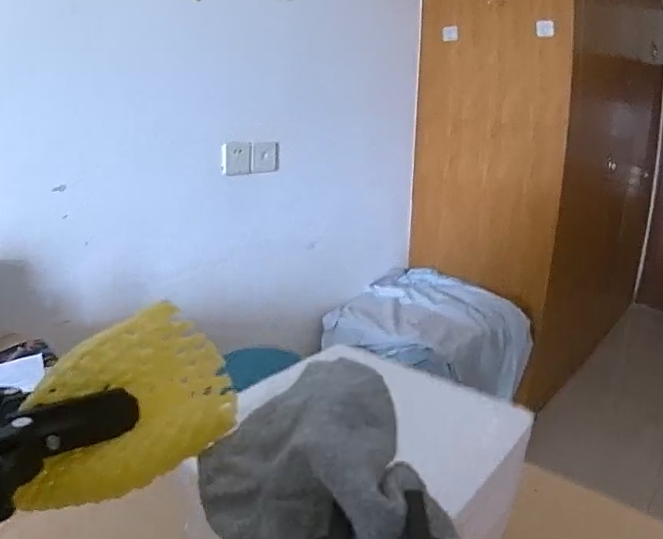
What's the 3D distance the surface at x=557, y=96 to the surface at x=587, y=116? 0.248 meters or so.
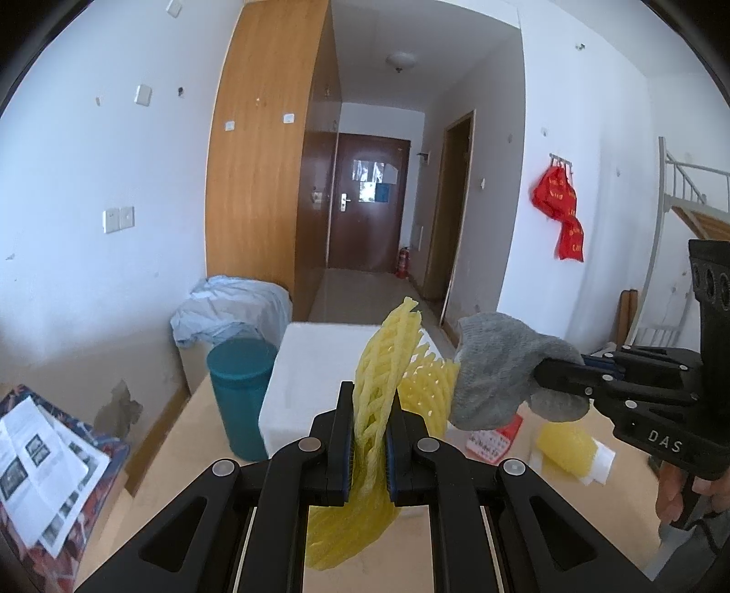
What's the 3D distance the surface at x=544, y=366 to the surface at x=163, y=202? 1.472 meters or so.
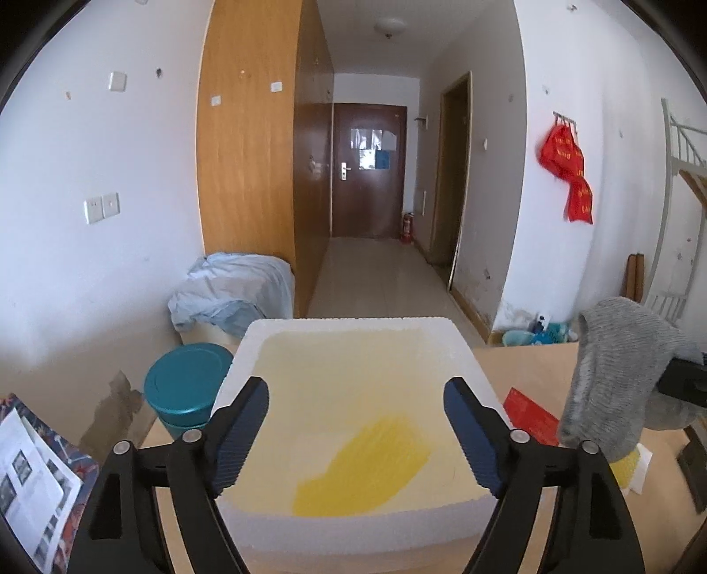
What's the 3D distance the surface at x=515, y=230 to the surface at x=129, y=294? 1.989 meters or so.
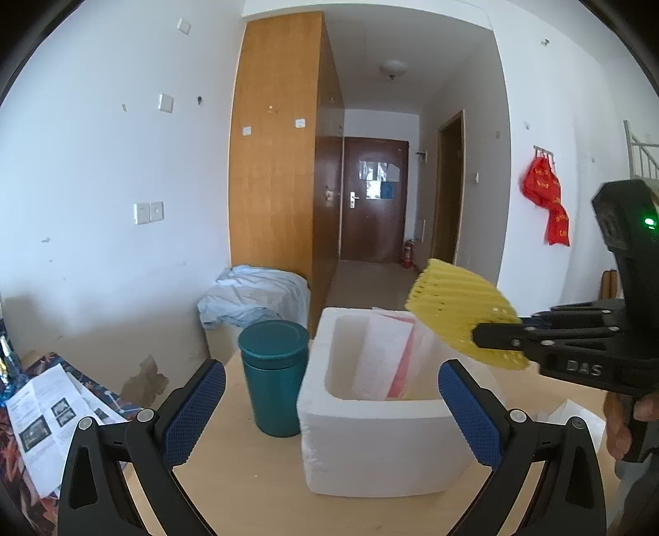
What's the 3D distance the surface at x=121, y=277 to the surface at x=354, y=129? 3.890 meters or so.
